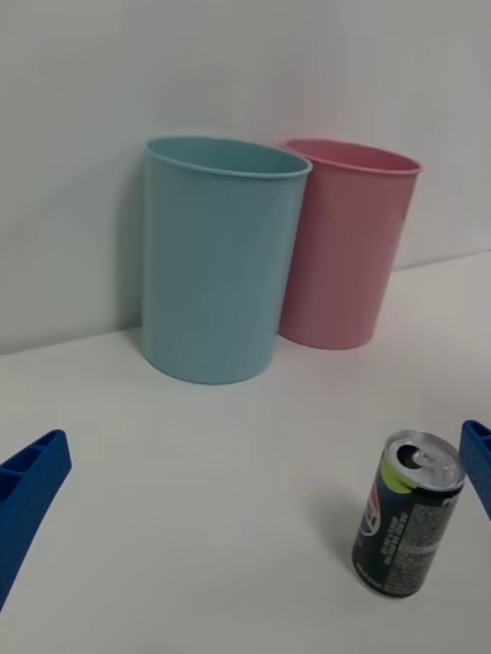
1. Checking: how far is the spot at (208, 653) from the spot at (188, 432)?
(a) 19.4 centimetres
(b) 31.5 centimetres
(a)
2. is the spot at (402, 641) more distant from the lens than the spot at (373, 348)
(a) Yes
(b) No
(b)
3. Camera distance of the spot at (12, 315)?
(a) 77.4 centimetres
(b) 54.2 centimetres
(b)
